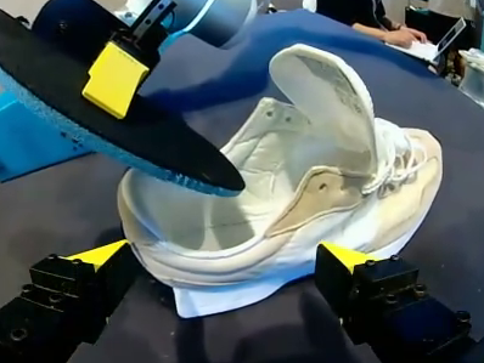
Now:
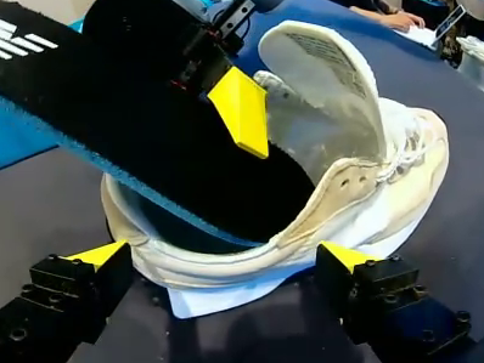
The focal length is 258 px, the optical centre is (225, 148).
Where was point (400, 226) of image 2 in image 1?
[391, 239]
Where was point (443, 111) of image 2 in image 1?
[437, 129]
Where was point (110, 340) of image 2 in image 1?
[115, 341]
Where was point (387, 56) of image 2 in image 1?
[387, 74]
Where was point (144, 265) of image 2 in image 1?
[152, 264]
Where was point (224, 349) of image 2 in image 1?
[228, 351]
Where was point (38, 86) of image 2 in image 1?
moved
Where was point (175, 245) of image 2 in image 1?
[182, 244]
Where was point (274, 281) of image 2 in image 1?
[274, 282]
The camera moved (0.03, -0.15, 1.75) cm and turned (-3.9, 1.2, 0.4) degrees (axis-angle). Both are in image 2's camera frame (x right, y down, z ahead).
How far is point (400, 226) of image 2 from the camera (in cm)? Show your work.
In image 1: (391, 239)
Lens distortion: too large to triangulate
Estimated depth ~ 14.8 cm
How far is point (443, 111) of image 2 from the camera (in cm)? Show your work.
In image 1: (437, 129)
Lens distortion: too large to triangulate
Estimated depth ~ 26.1 cm
